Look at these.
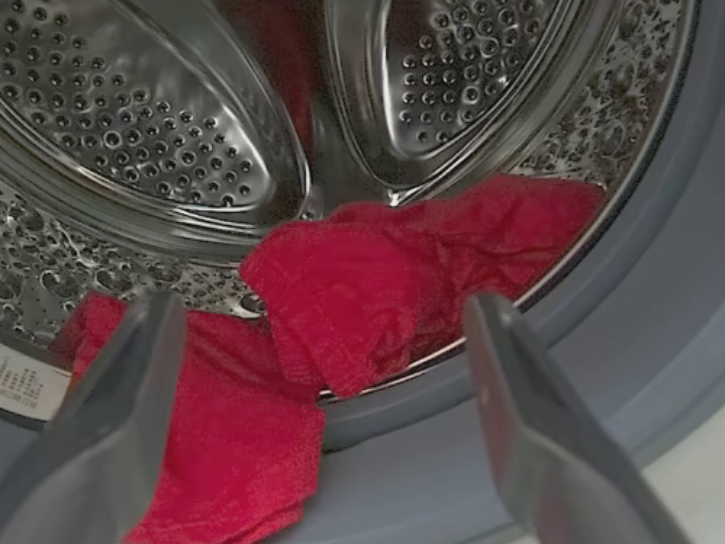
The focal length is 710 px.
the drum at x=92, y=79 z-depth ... 49 cm
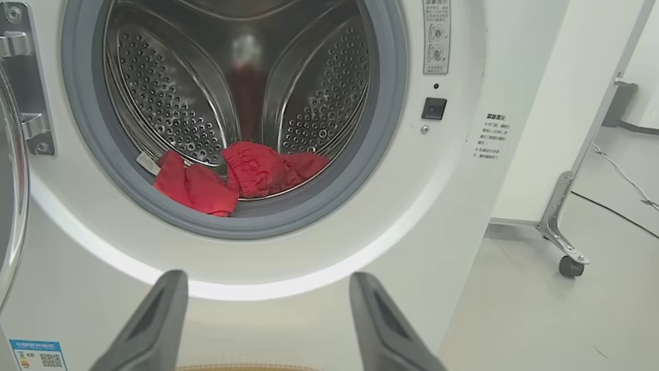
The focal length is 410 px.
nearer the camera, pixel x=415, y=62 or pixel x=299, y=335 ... pixel x=415, y=62
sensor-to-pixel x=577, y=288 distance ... 107 cm
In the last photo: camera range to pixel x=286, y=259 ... 46 cm
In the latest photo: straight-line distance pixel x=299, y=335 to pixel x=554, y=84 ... 90 cm
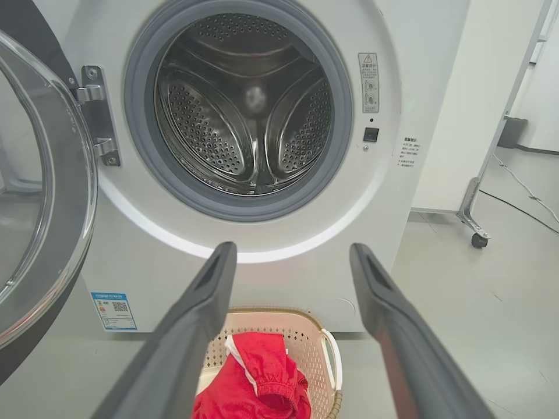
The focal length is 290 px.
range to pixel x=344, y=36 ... 38 cm
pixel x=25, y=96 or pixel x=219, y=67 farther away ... pixel x=219, y=67
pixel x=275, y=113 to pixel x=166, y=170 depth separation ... 30 cm
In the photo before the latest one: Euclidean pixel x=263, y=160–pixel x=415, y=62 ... 19 cm
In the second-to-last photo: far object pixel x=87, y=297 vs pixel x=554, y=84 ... pixel x=554, y=84
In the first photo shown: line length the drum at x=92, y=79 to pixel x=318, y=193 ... 18 cm
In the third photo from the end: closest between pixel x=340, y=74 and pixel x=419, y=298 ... pixel x=419, y=298
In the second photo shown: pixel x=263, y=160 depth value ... 48 cm
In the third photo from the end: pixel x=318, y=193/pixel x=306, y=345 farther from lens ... pixel x=318, y=193
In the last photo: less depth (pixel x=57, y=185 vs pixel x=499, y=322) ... pixel x=57, y=185
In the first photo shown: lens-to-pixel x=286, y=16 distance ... 46 cm
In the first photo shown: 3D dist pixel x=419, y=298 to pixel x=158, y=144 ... 31 cm
